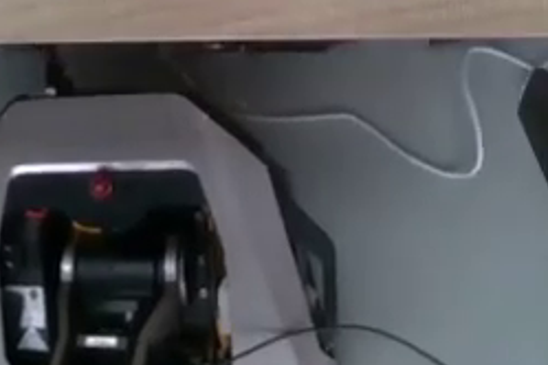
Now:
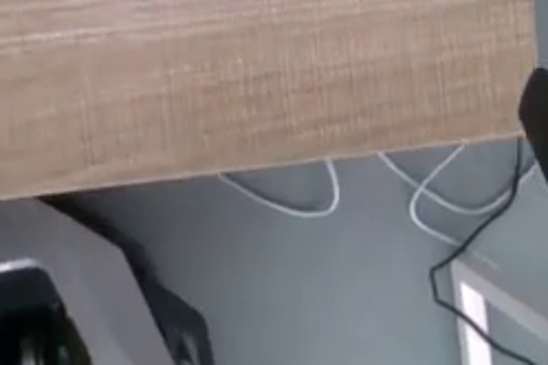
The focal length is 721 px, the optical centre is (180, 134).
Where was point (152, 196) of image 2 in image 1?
[300, 135]
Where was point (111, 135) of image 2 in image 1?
out of view
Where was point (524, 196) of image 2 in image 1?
out of view
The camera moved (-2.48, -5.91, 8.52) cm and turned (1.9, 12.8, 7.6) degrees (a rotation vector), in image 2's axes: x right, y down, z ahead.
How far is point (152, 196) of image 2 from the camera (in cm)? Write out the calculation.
In image 1: (300, 135)
Lens distortion: small
Without the rotation = (300, 135) rotated by (-1.9, -12.8, -7.6) degrees = (139, 154)
Shift in y = 154 - 196 = -42 px
Pixels from centre = 154 - 134 = 20 px
Depth = (focal length × move down - pixels from centre × move ahead) / shift = (721 × (-5.91) - 20 × 8.52) / (-42) = (-4261.11 - 170.4) / (-42) = -4431.51 / (-42) = 105.5 cm
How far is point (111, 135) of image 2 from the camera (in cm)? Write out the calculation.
In image 1: out of view, so can't triangulate
Depth ≈ 29.9 cm
